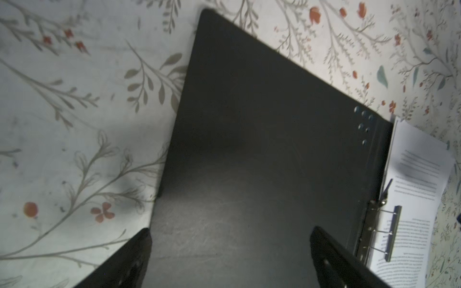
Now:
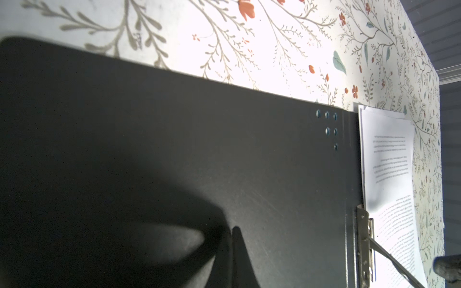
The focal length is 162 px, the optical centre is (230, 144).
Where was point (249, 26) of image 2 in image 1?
[313, 28]
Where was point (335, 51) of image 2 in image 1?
[381, 66]
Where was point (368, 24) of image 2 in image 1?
[425, 50]
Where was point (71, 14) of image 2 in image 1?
[217, 2]
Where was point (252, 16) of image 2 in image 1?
[317, 22]
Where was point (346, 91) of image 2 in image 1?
[383, 104]
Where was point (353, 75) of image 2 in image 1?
[394, 91]
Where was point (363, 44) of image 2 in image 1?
[414, 67]
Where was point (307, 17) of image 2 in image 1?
[363, 31]
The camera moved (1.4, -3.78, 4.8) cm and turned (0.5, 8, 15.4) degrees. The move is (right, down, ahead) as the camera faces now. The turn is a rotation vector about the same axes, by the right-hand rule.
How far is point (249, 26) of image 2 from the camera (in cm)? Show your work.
In image 1: (313, 28)
Lens distortion: small, but non-square pixels can throw off triangulation
Depth ~ 11.6 cm
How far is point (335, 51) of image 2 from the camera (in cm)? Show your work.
In image 1: (381, 66)
Lens distortion: small, but non-square pixels can throw off triangulation
Depth ~ 18.0 cm
